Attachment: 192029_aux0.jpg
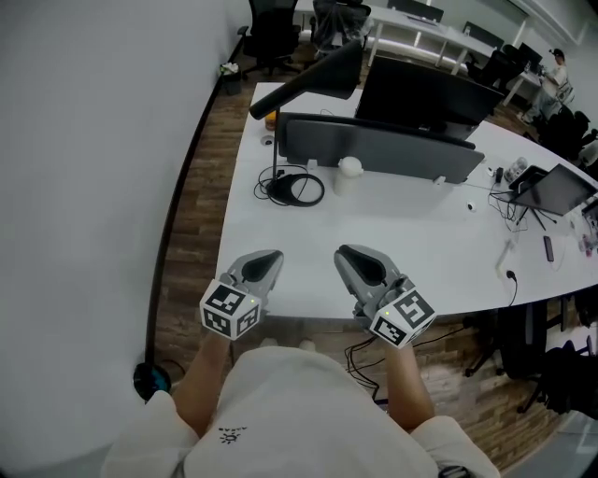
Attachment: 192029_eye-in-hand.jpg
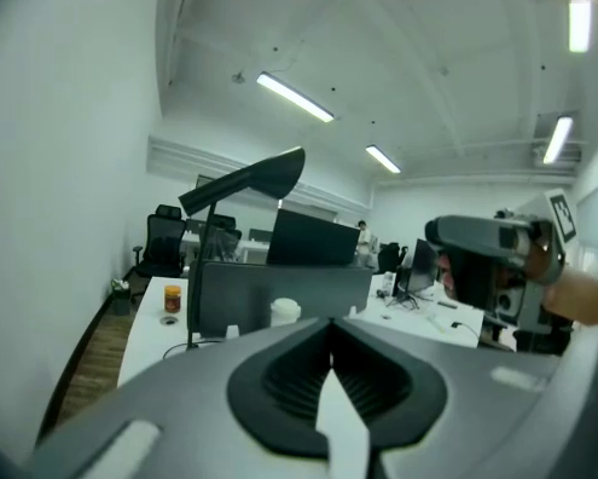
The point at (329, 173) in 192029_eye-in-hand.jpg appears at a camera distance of four hundred fifty-four centimetres.
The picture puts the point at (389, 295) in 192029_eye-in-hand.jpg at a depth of one hundred twenty-six centimetres.
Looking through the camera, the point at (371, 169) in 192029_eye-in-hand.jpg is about five hundred two centimetres away.
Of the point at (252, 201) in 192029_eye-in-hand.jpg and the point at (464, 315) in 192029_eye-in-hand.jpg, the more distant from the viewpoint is the point at (252, 201) in 192029_eye-in-hand.jpg.
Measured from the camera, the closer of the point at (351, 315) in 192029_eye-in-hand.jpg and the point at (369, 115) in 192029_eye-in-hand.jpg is the point at (351, 315) in 192029_eye-in-hand.jpg.
